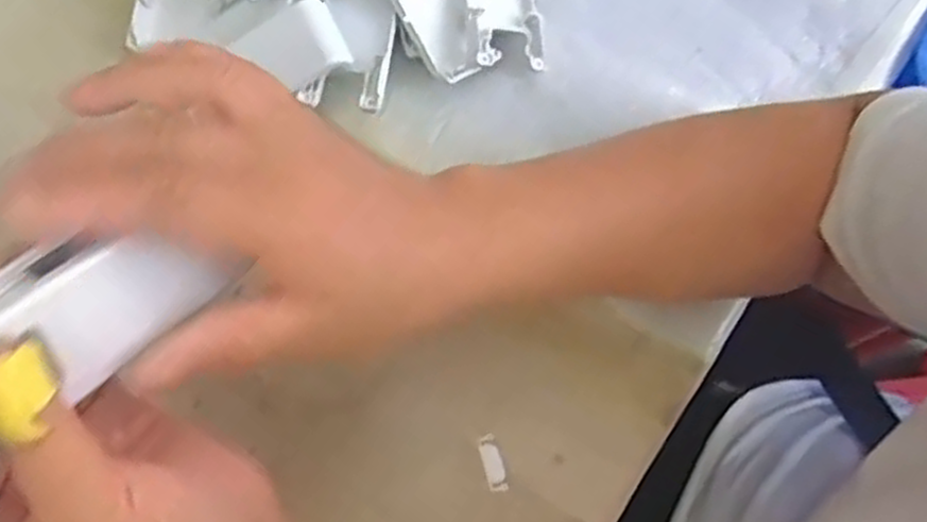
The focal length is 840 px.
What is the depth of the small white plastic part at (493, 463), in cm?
36.3
